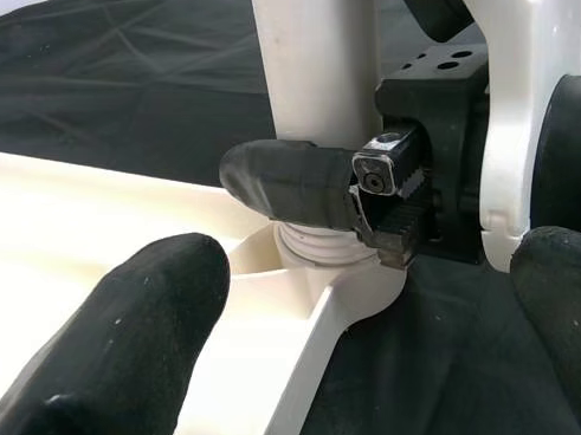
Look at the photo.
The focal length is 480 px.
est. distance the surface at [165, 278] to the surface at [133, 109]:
29.5 centimetres.
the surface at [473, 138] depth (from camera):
11.5 centimetres.
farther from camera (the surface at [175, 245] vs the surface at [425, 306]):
The surface at [425, 306].
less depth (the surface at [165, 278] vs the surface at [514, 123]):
The surface at [165, 278].
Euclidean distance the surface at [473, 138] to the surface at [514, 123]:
1.0 centimetres.
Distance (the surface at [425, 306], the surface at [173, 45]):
34.0 centimetres.
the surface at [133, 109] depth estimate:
34.5 centimetres.
